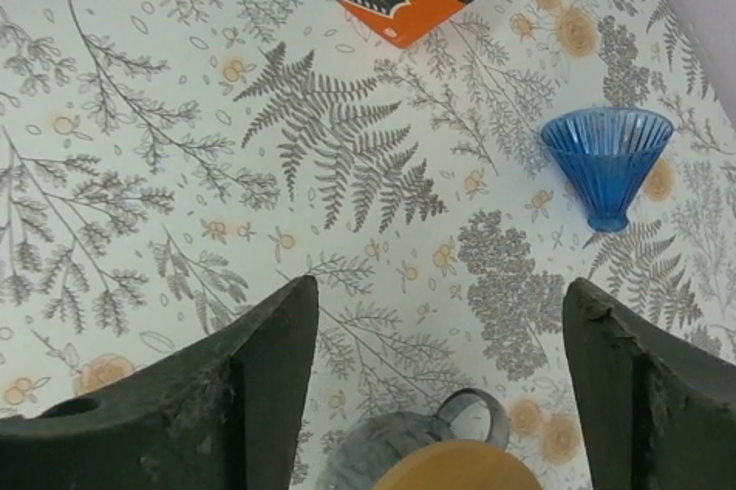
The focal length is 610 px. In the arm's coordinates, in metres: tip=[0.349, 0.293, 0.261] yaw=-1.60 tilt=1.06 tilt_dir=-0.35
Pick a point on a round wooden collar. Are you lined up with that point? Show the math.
Round wooden collar: at (447, 475)
Where the gripper would land, going straight down: (241, 284)
Gap right in the image ≈ 0.082 m
Gap up in the image ≈ -0.097 m
Image right, in the arm's axes = (cos(yaw), sin(yaw)) = (cos(-1.60), sin(-1.60)) = (-0.029, -1.000)
Image up, in the arm's axes = (-sin(yaw), cos(yaw)) = (1.000, -0.029)
Move = gap right * image right + gap up * image up = 0.082 * (-0.029, -1.000) + (-0.097) * (1.000, -0.029) = (-0.099, -0.079) m
New position = tip + move = (0.349, 0.293) + (-0.099, -0.079) = (0.250, 0.214) m
Distance to move = sqrt((-0.099)^2 + (-0.079)^2) = 0.127 m
Lined up (within 0.02 m)? 0.127 >= 0.02, so no
